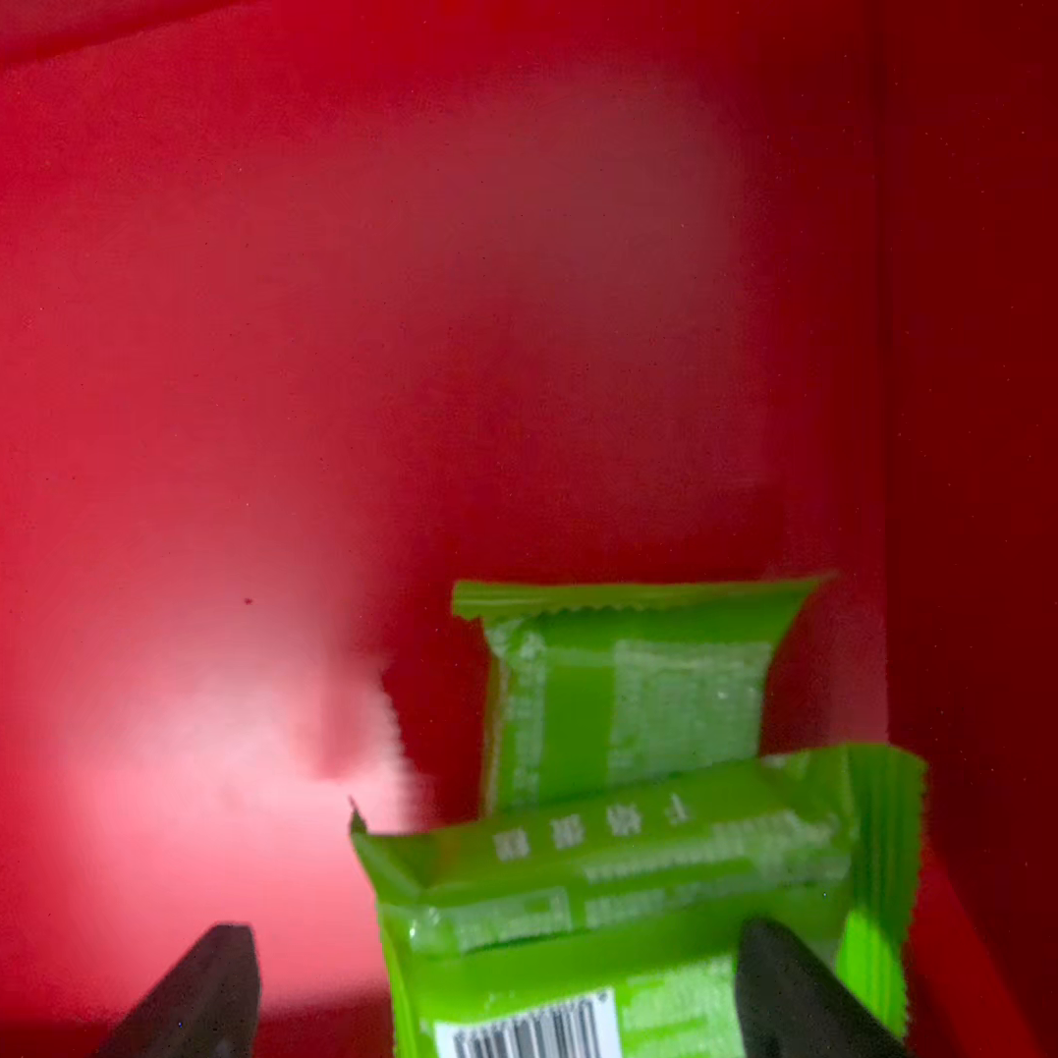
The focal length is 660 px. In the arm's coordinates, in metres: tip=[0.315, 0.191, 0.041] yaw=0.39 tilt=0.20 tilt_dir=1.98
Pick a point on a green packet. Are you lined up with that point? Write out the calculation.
Green packet: at (563, 918)
Spot straight below the gripper: (495, 957)
Gap right in the image ≈ 0.010 m
Gap up in the image ≈ 0.008 m
Image right, in the arm's axes = (cos(yaw), sin(yaw)) = (cos(0.39), sin(0.39)) = (0.925, 0.380)
Image up, in the arm's axes = (-sin(yaw), cos(yaw)) = (-0.380, 0.925)
Move = gap right × image right + gap up × image up = 0.010 × (0.925, 0.380) + 0.008 × (-0.380, 0.925) = (0.006, 0.011) m
Target = tip + move = (0.315, 0.191) + (0.006, 0.011) = (0.321, 0.202) m
Distance to move = √(0.006² + 0.011²) = 0.013 m
Lined up (within 0.02 m)? 0.013 < 0.02, so yes
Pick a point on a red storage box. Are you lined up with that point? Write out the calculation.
Red storage box: at (111, 333)
Spot straight below the gripper: (495, 957)
Gap right in the image ≈ -0.057 m
Gap up in the image ≈ 0.081 m
Image right, in the arm's axes = (cos(yaw), sin(yaw)) = (cos(0.39), sin(0.39)) = (0.925, 0.380)
Image up, in the arm's axes = (-sin(yaw), cos(yaw)) = (-0.380, 0.925)
Move = gap right × image right + gap up × image up = -0.057 × (0.925, 0.380) + 0.081 × (-0.380, 0.925) = (-0.084, 0.053) m
Target = tip + move = (0.315, 0.191) + (-0.084, 0.053) = (0.231, 0.244) m
Distance to move = √((-0.084)² + 0.053²) = 0.099 m
Lined up (within 0.02 m)? 0.099 ≥ 0.02, so no
